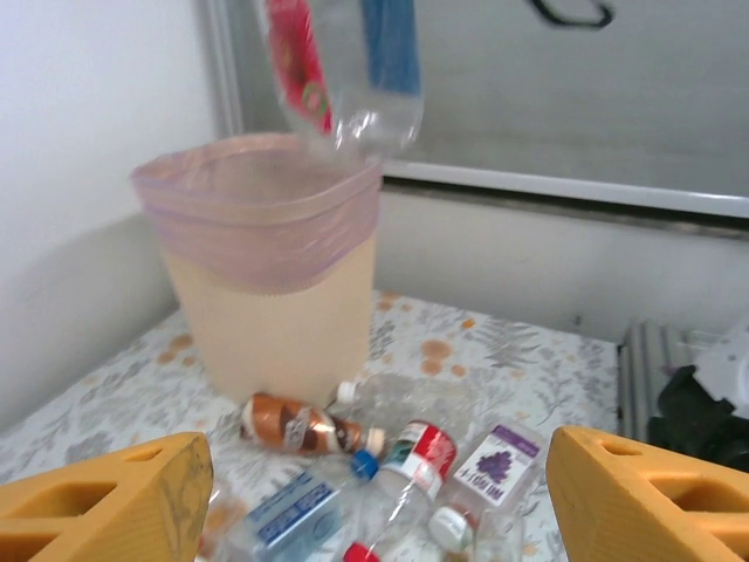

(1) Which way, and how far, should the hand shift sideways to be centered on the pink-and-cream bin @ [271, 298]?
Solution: left 4.2 inches
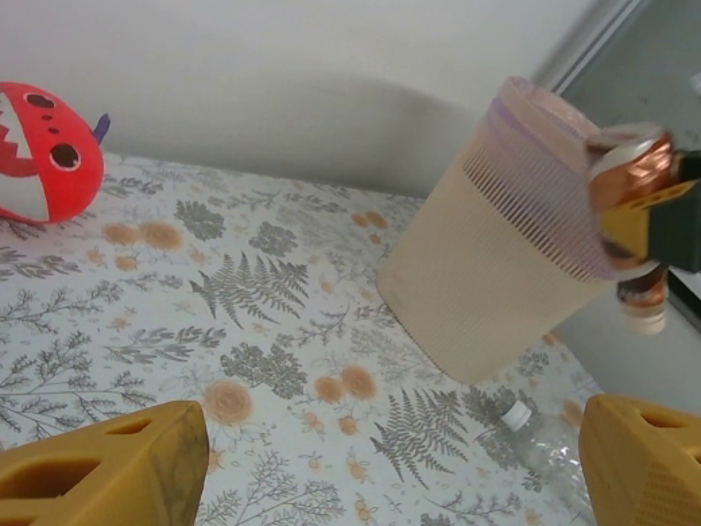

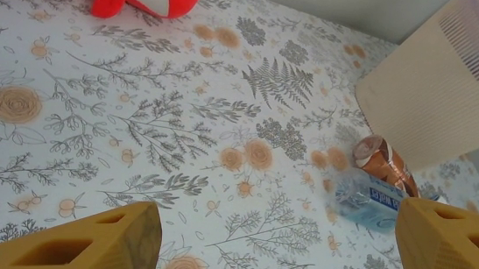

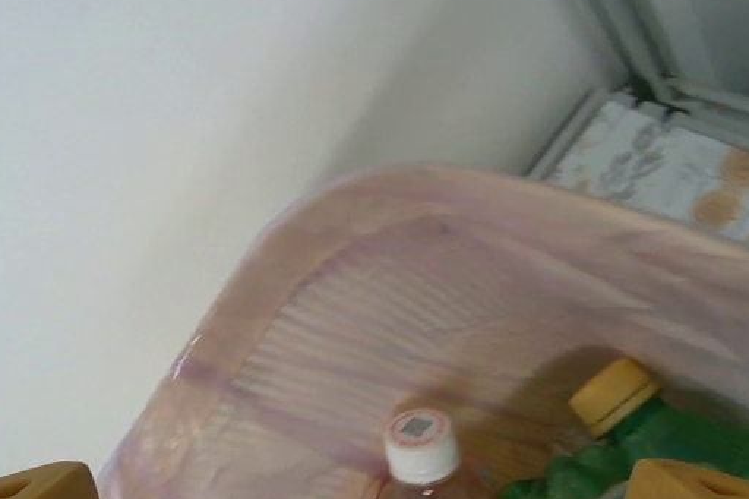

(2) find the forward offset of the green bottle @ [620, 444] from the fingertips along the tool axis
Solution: approx. 3.9 inches
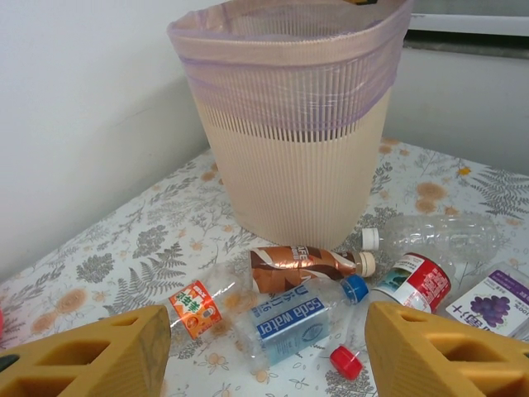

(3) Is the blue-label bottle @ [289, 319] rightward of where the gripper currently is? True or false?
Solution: true
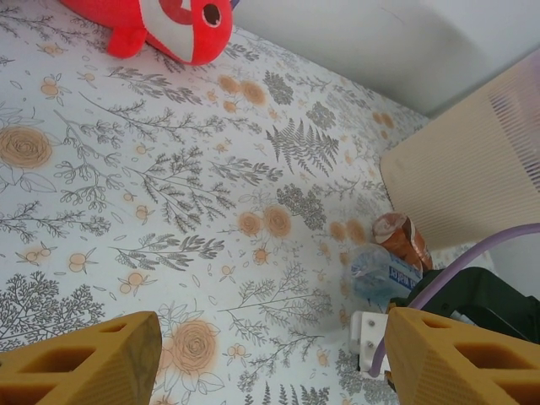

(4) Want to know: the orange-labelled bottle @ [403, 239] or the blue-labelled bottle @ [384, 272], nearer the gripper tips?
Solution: the blue-labelled bottle
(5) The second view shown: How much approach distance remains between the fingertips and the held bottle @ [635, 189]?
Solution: approx. 11.0 inches
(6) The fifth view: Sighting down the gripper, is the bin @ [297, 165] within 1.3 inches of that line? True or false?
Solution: false
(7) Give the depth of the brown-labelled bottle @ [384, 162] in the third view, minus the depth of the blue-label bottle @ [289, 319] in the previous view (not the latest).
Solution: 6.1 inches
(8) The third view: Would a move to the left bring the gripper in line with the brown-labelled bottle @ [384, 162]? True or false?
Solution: false
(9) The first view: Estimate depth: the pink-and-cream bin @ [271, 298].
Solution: approx. 18.8 inches
